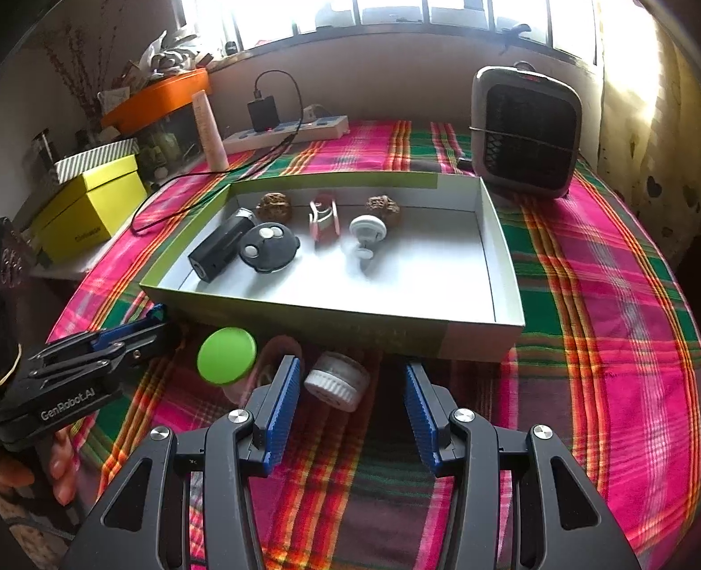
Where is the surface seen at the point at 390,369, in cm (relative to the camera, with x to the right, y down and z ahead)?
(2.1, 4.4, 13.7)

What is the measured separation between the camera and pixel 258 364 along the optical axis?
0.418 ft

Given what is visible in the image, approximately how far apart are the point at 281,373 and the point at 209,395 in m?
0.070

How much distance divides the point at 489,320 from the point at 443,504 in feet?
0.342

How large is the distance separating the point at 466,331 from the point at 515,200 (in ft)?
0.645

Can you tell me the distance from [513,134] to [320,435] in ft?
0.934

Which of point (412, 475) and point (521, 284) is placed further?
point (521, 284)

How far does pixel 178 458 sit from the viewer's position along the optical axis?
0.058m

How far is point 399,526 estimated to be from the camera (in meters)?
0.082

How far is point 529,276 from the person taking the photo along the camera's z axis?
165 millimetres

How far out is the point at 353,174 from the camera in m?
0.220

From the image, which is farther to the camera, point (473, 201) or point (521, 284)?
point (473, 201)

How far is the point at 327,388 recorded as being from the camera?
0.360ft

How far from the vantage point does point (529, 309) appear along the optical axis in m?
0.148

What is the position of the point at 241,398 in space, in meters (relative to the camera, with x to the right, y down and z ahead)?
(-0.052, 0.054, 0.117)

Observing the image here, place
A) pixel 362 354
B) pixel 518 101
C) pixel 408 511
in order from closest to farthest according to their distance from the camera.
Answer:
pixel 408 511, pixel 362 354, pixel 518 101

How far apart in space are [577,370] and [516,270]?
0.084 metres

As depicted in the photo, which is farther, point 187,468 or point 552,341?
point 552,341

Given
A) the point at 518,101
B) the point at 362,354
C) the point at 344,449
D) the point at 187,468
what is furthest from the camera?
the point at 518,101

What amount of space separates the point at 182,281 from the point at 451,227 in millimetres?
225

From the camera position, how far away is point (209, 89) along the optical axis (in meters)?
0.458

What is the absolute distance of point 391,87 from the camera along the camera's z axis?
1.480ft

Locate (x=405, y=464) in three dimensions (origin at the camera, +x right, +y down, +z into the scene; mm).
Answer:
(25, 81, 102)
